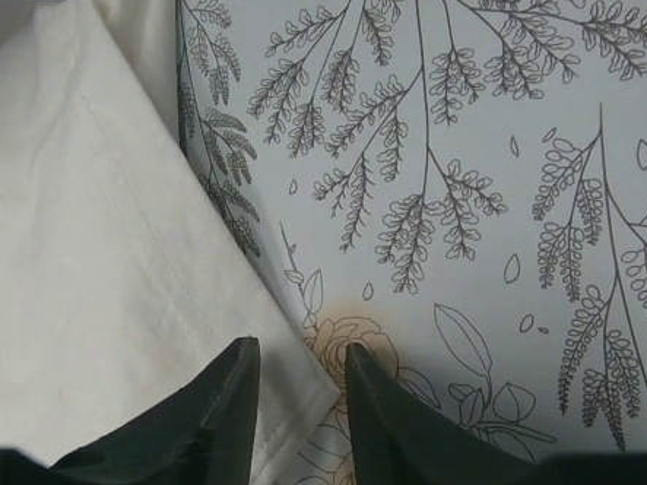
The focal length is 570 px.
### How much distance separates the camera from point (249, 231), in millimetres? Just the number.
170

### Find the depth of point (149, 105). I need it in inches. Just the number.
6.5

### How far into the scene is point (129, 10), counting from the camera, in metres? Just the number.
0.183

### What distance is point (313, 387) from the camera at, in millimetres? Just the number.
152

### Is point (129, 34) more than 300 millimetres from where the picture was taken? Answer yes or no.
No.

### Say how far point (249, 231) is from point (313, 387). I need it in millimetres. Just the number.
50

